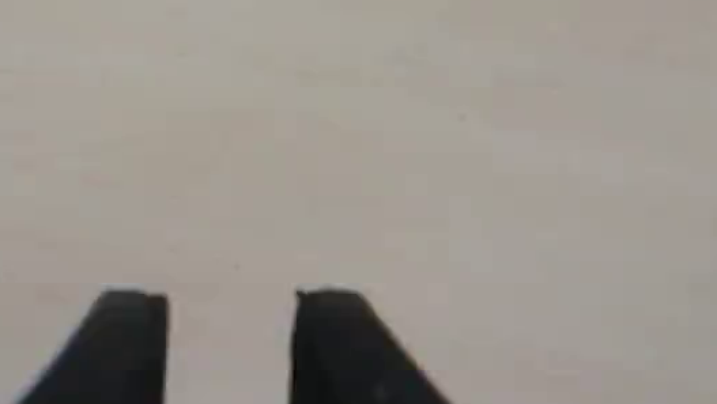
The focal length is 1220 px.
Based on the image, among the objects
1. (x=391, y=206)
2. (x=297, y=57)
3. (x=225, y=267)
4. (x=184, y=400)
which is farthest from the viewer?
(x=297, y=57)

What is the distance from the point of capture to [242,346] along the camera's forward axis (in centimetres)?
34.7

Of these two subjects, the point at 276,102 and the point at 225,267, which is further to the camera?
the point at 276,102

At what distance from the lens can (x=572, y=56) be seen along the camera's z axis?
52.3 cm

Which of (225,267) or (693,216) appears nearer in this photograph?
(225,267)

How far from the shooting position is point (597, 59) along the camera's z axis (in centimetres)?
52.6

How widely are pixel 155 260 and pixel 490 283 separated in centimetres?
10.7

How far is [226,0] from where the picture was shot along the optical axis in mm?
490

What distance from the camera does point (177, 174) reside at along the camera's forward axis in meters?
0.397

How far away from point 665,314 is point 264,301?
132mm

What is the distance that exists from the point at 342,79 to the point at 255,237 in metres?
0.104

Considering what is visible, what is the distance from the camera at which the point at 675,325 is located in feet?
1.324

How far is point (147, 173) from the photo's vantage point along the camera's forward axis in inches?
15.51

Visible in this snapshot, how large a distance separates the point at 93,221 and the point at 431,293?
107mm

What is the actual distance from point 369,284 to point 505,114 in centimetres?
12.3

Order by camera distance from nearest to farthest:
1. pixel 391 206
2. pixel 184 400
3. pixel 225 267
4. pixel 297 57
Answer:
1. pixel 184 400
2. pixel 225 267
3. pixel 391 206
4. pixel 297 57

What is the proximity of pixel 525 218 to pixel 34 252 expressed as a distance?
16.9 cm

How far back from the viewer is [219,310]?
35.4 centimetres

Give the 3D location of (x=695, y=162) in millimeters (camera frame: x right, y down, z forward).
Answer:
(126, -16, 480)

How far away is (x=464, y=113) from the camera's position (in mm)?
468

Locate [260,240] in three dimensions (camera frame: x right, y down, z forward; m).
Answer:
(-0.031, 0.012, 0.383)

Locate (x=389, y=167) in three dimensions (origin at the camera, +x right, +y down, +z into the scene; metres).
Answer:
(0.011, -0.012, 0.430)

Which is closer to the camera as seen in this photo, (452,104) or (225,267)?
(225,267)
